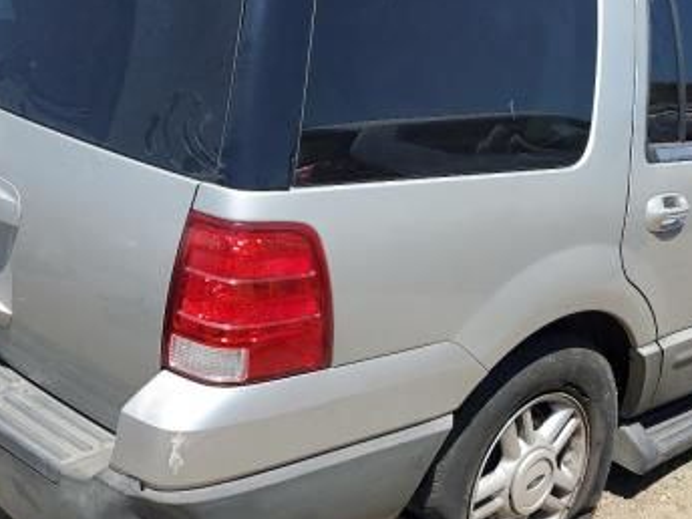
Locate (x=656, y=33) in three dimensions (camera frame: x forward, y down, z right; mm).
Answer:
(2839, -681, 937)

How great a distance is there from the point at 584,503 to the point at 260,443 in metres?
1.42

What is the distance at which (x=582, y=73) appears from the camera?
2586mm

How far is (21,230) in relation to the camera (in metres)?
2.23

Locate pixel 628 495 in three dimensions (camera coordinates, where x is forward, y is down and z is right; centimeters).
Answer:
(346, 83, 100)

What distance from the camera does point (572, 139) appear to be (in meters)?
2.55

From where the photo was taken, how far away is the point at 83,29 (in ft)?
7.16

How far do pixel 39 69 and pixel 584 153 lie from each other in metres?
1.39

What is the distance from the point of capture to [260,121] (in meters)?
1.92

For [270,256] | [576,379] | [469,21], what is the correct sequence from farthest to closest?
1. [576,379]
2. [469,21]
3. [270,256]

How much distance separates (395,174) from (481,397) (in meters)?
0.71

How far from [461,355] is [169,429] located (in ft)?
2.42

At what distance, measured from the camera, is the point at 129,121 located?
2.05 metres

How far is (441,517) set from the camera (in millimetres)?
2529

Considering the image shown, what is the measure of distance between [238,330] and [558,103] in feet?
3.64

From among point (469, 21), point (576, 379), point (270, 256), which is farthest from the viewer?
point (576, 379)

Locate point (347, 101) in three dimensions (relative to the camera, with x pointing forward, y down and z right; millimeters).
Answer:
(2059, -338, 2)

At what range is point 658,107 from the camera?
2818 millimetres

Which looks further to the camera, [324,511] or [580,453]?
[580,453]

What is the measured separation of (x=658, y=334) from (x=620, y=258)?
421 millimetres

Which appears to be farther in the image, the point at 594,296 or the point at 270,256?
the point at 594,296

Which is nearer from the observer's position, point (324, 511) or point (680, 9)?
point (324, 511)

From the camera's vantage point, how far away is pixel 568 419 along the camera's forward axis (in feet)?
9.34
